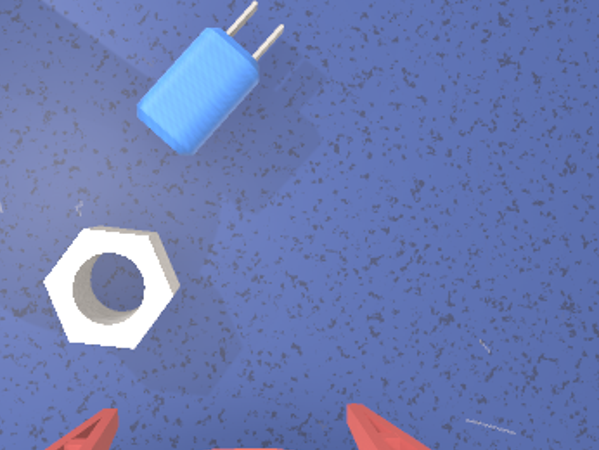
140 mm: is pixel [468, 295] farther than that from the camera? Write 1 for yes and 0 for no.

1

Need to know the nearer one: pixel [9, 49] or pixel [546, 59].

pixel [9, 49]

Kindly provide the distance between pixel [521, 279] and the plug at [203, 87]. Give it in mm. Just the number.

142

